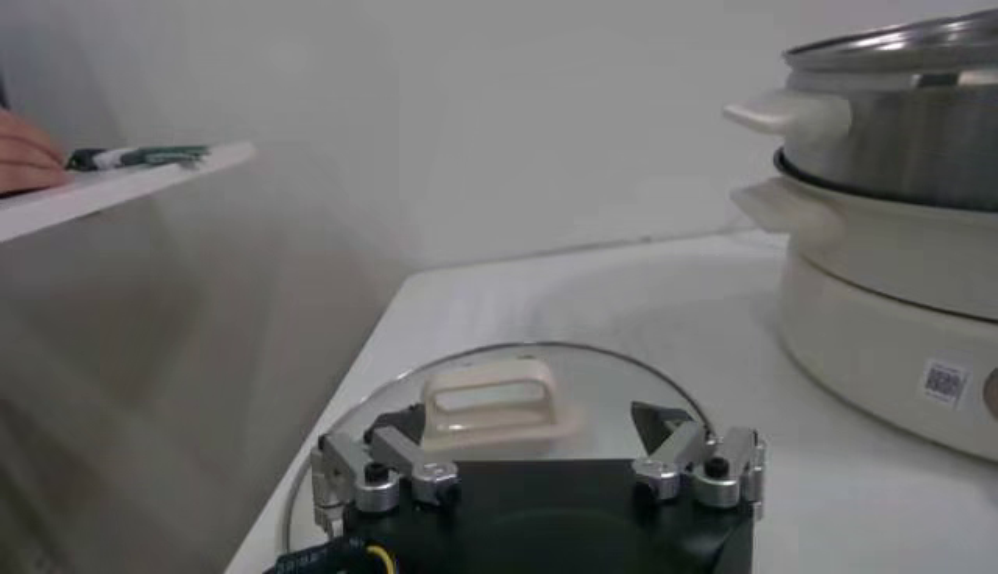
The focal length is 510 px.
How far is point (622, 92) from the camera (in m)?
0.599
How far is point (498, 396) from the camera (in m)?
0.351
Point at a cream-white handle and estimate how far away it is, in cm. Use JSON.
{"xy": [802, 116], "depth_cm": 28.2}
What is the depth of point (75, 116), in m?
0.652
